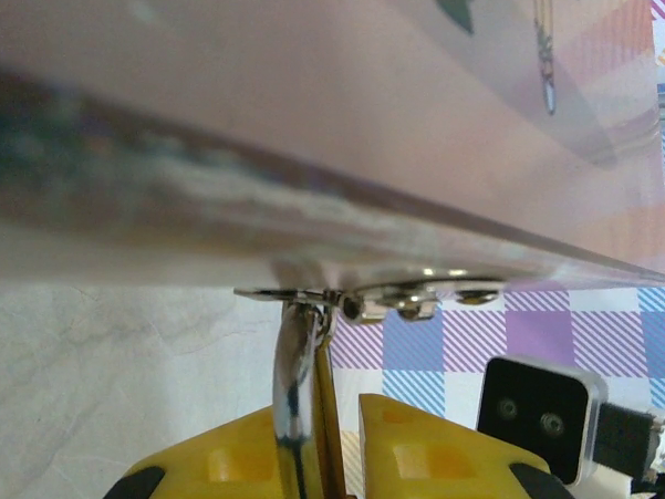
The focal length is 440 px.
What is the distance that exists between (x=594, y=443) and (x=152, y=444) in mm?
193

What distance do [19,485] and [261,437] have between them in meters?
0.120

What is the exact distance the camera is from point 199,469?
0.064m

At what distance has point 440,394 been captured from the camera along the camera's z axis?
2.017ft

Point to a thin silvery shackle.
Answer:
[294,395]

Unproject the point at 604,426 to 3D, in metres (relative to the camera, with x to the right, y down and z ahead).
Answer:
(0.104, 0.067, 0.164)

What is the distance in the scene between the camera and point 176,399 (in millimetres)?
229

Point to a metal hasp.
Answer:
[418,301]

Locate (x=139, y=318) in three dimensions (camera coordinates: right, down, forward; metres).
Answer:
(-0.089, 0.032, 0.199)

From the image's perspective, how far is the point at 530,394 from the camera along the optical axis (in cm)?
17.5

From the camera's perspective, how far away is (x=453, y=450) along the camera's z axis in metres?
0.070

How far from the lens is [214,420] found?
0.887 ft

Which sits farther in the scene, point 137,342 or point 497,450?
point 137,342

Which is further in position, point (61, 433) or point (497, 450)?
point (61, 433)

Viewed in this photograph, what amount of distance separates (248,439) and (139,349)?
0.490 ft

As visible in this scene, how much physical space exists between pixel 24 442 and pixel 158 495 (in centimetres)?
11.8

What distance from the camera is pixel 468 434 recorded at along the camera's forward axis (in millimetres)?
71

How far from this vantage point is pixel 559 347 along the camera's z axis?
0.601 metres

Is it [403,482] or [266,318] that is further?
[266,318]
